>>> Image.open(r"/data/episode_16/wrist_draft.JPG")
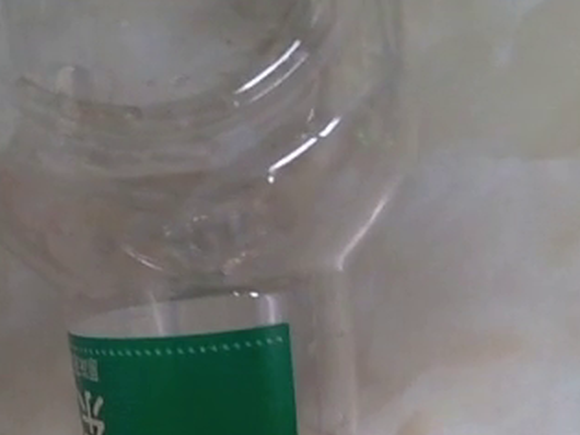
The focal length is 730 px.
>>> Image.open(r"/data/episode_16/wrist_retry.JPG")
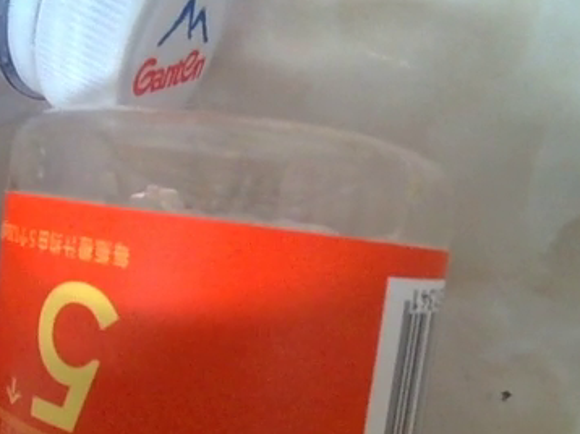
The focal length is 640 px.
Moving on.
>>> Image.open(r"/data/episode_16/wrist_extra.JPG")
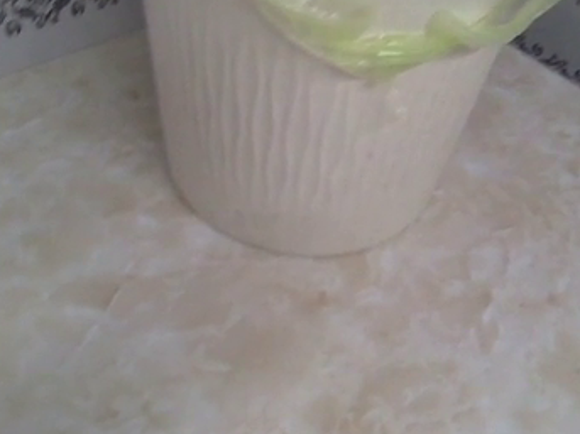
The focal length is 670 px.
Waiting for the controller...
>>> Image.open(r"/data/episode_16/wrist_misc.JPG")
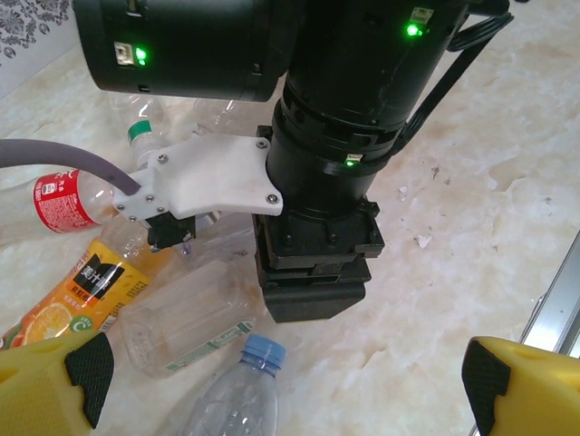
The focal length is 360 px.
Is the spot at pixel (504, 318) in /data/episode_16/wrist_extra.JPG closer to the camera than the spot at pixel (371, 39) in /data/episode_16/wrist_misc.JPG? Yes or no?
no
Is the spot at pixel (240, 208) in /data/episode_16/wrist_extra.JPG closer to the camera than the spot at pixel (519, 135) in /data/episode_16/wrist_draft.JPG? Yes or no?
no
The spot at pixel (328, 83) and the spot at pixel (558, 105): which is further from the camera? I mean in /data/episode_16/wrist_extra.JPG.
spot at pixel (558, 105)
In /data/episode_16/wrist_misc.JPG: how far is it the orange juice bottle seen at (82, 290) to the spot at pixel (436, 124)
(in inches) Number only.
14.9
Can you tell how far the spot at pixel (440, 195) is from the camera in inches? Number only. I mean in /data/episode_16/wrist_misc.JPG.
13.4
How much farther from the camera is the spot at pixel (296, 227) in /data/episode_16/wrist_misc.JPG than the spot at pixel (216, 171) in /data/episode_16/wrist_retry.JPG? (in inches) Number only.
4.5
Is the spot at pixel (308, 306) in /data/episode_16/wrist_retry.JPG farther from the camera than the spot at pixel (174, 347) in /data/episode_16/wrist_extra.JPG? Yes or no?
no
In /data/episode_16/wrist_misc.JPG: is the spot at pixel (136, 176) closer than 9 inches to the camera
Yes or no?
yes
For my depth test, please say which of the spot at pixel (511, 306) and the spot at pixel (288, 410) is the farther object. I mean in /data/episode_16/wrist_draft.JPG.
spot at pixel (511, 306)
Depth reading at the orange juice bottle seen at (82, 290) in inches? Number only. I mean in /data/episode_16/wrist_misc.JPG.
11.2
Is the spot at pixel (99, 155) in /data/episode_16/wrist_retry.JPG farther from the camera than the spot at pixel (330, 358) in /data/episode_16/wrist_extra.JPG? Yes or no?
no
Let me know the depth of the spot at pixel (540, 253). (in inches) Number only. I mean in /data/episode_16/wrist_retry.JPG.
4.4
